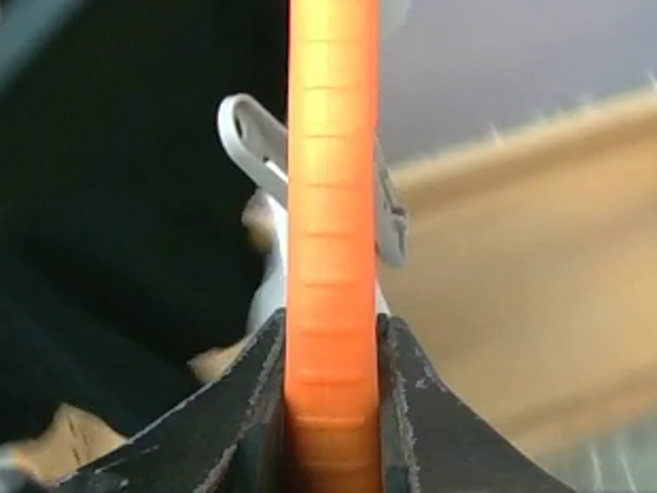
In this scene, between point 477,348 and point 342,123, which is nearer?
point 342,123

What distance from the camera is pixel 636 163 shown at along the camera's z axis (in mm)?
679

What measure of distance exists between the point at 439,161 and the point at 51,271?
1.347ft

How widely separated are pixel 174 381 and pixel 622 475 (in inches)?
13.63

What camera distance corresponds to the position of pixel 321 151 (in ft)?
0.343

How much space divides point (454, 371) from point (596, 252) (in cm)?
15.2

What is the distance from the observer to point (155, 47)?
283mm

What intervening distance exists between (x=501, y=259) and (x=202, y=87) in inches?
14.93

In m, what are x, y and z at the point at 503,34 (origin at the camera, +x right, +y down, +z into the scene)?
(0.136, -0.164, 0.633)

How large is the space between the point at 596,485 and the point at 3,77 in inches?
18.12

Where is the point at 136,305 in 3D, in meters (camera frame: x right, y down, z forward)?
(-0.070, 0.022, 0.310)

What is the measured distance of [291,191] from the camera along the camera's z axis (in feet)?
0.348

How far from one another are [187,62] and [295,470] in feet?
0.737

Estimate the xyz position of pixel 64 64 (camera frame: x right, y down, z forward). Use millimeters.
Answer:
(-78, -54, 250)

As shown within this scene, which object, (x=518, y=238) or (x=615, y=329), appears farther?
(x=518, y=238)

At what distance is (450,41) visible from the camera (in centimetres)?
61.9

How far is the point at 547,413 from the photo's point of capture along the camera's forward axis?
0.569 metres

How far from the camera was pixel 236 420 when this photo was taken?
0.316ft

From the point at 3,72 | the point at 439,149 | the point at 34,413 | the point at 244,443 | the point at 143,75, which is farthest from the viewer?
the point at 439,149

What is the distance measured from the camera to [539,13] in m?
0.630

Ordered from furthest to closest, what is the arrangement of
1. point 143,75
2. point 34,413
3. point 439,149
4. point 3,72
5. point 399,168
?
point 439,149
point 399,168
point 34,413
point 143,75
point 3,72

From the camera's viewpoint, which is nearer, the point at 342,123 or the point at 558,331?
the point at 342,123

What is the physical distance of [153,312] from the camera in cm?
31.6
